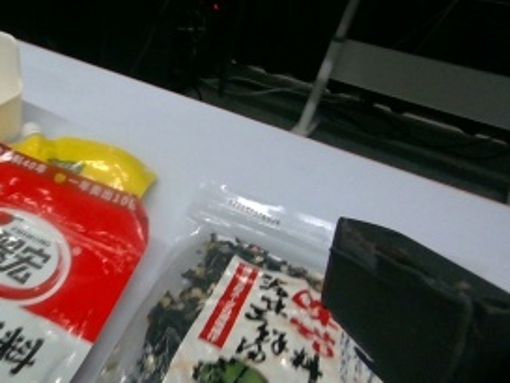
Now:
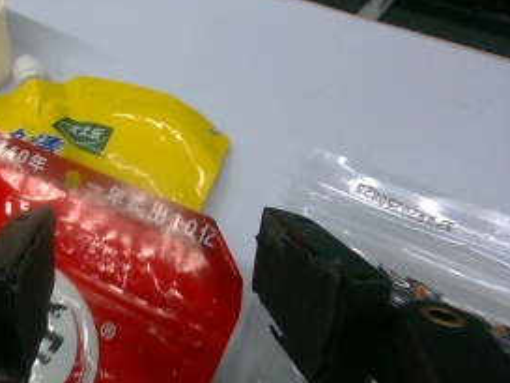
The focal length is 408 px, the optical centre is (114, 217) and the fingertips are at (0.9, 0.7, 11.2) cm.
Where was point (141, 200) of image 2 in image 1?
[98, 188]
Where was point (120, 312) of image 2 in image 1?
[83, 242]
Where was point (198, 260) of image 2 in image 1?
[127, 217]
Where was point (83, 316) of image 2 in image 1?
[62, 244]
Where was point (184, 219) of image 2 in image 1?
[120, 197]
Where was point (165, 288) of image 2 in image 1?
[108, 230]
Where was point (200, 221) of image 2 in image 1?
[129, 197]
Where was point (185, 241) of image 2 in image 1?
[120, 208]
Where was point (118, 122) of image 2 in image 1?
[88, 162]
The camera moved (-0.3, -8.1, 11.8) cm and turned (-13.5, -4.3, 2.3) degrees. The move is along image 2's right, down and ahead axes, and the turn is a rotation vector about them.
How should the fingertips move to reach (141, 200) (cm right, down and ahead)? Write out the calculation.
In image 1: (98, 188)
Lens distortion: small
Corrected for the turn = (98, 188) rotated by (13.5, 4.3, -2.3) degrees = (126, 88)
Disparity in y = 88 - 200 = -112 px
Pixels from centre = 88 - 217 = -129 px
Depth = (focal length × move down - pixels from centre × move ahead) / disparity = (408 × (-8.1) - (-129) × 11.8) / (-112) = (-3304.8 - (-1522.2)) / (-112) = -1782.6 / (-112) = 15.9 cm
Right of the camera = (x - centre x) × depth / focal length = (141 - 114) × 15.9 / 408 = 1.1 cm
Down from the camera = (y - centre y) × depth / focal length = (200 - 217) × 15.9 / 408 = -0.7 cm
Offset = (right, down, depth) - fingertips = (1.1, -0.7, 15.9) - (0.9, 0.7, 11.2) = (0.2, -1.4, 4.7) cm
Between the fingers? no
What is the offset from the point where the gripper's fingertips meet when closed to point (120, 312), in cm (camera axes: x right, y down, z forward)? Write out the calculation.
In image 1: (83, 242)
Lens distortion: small
Corrected for the turn = (83, 242) rotated by (13.5, 4.3, -2.3) degrees = (113, 146)
Disparity in y = 146 - 312 = -166 px
Pixels from centre = 146 - 217 = -71 px
Depth = (focal length × move down - pixels from centre × move ahead) / disparity = (408 × (-8.1) - (-71) × 11.8) / (-166) = (-3304.8 - (-837.8)) / (-166) = -2467 / (-166) = 14.9 cm
Right of the camera = (x - centre x) × depth / focal length = (120 - 114) × 14.9 / 408 = 0.2 cm
Down from the camera = (y - centre y) × depth / focal length = (312 - 217) × 14.9 / 408 = 3.5 cm
Offset = (right, down, depth) - fingertips = (0.2, 3.5, 14.9) - (0.9, 0.7, 11.2) = (-0.7, 2.8, 3.7) cm
Between the fingers? no
